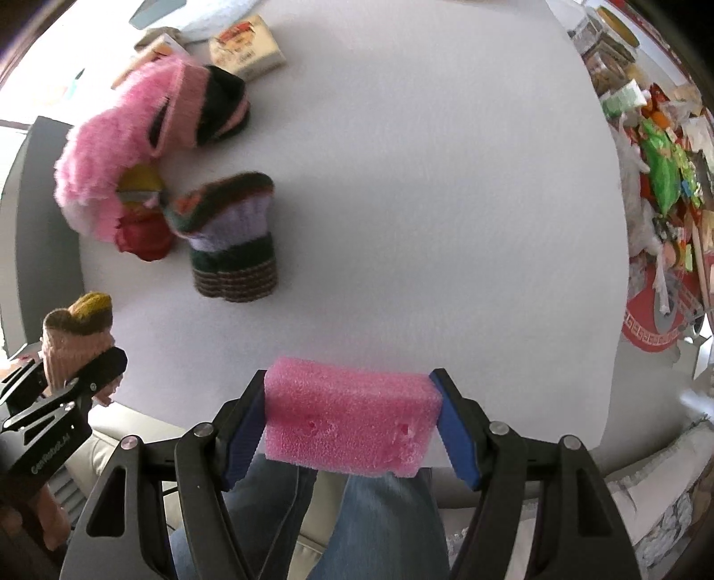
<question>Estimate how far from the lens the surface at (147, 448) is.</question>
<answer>~0.063 metres</answer>
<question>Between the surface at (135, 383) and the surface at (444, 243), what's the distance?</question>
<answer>~0.300 metres</answer>
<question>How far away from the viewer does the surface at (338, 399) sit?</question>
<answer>~0.098 metres</answer>
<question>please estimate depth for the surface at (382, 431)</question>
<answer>~0.099 metres</answer>
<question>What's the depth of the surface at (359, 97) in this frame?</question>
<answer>~0.154 metres</answer>
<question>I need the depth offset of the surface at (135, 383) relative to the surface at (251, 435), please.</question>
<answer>~0.119 metres</answer>
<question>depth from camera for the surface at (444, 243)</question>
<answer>~0.166 metres</answer>
